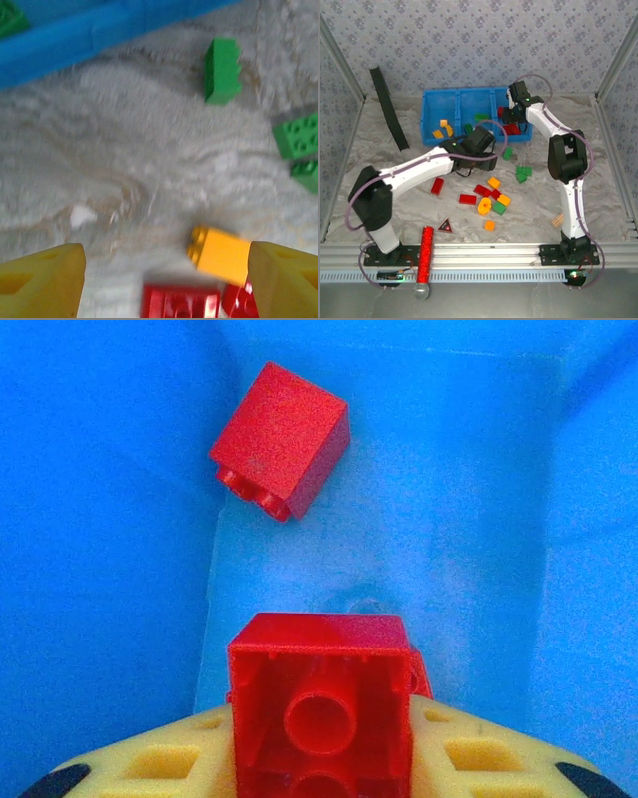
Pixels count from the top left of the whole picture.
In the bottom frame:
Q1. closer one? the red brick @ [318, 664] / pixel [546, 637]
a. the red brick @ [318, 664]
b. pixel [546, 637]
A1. a. the red brick @ [318, 664]

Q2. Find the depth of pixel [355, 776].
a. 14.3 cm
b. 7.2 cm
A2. b. 7.2 cm

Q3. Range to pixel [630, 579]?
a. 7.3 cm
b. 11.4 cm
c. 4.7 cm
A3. b. 11.4 cm

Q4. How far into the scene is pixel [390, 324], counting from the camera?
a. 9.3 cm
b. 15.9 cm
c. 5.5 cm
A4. b. 15.9 cm

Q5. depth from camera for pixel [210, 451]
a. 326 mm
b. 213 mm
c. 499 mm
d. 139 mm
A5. d. 139 mm

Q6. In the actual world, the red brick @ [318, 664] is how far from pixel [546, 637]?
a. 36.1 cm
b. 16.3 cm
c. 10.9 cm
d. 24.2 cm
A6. c. 10.9 cm

